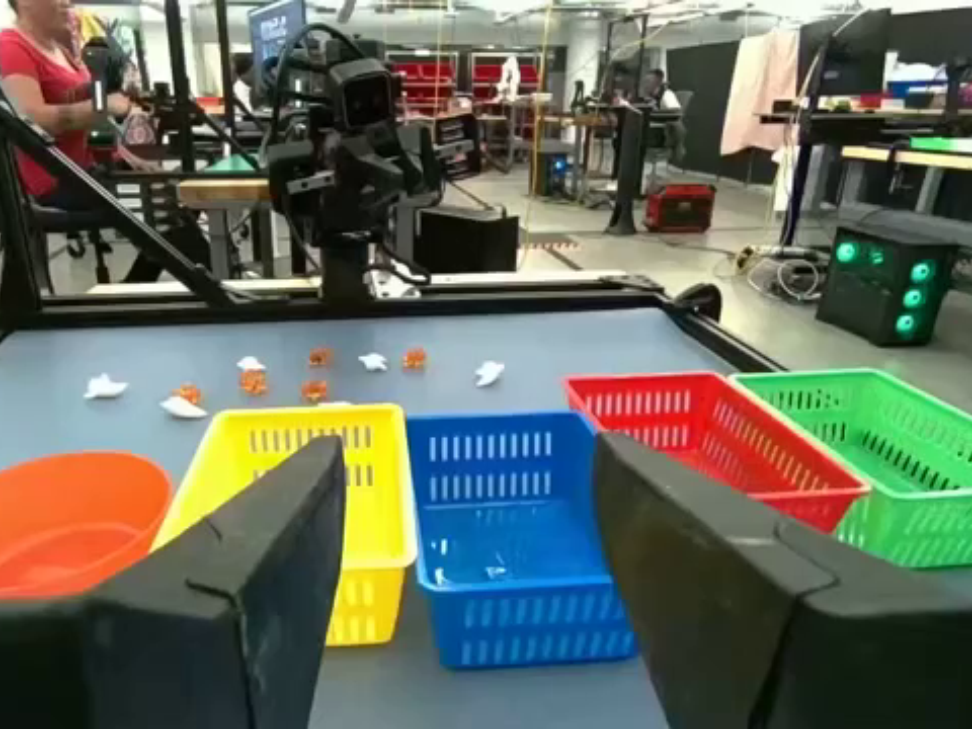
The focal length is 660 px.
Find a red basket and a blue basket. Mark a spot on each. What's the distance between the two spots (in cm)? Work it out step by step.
Red basket: at (683, 414), depth ~ 45.5 cm
Blue basket: at (480, 555), depth ~ 35.6 cm
Offset in the image plane ~ 16.7 cm
Depth offset = 45.5 - 35.6 = 9.9 cm
Straight-line distance = sqrt(offset in the image plane**2 + depth offset**2) = sqrt(16.7**2 + 9.9**2) = 19.4 cm
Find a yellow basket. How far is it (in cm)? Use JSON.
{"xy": [256, 436], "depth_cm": 39.7}
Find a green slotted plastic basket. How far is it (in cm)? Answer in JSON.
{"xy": [958, 507], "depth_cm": 32.1}
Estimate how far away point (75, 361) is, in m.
0.649
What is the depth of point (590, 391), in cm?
44.5
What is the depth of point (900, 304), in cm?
295.1
